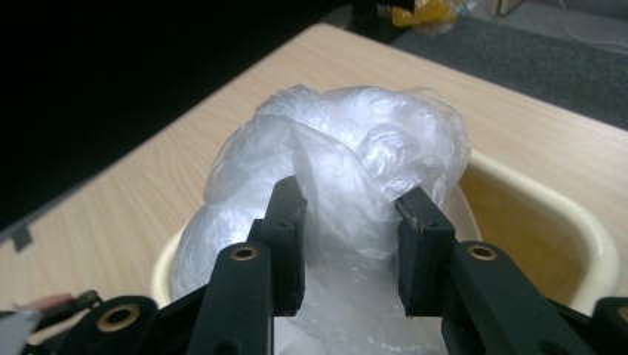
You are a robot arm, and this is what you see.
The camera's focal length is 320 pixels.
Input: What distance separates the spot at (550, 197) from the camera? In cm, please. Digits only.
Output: 13.3
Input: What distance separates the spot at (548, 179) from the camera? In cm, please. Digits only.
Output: 28.9
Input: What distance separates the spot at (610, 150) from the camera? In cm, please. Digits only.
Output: 29.1
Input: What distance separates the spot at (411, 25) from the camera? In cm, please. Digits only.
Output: 158.0
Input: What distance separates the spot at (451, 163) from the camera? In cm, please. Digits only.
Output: 10.1
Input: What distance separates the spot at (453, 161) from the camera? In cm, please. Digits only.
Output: 10.2
